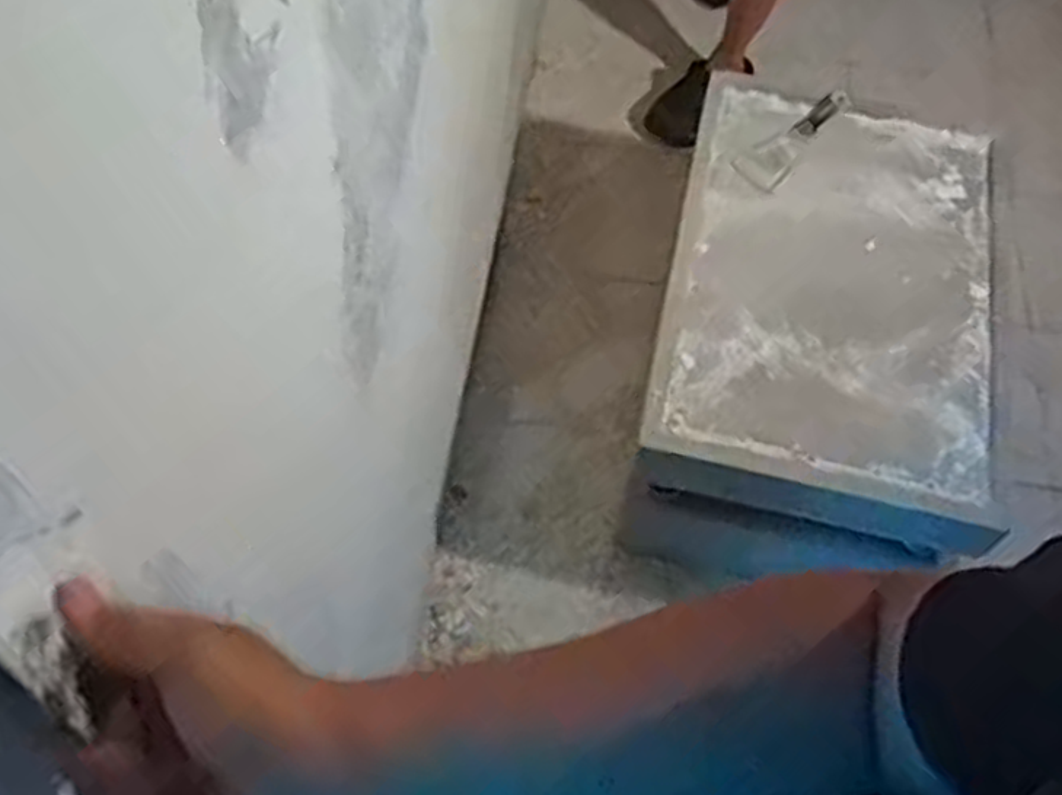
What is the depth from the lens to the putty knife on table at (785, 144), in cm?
150.5
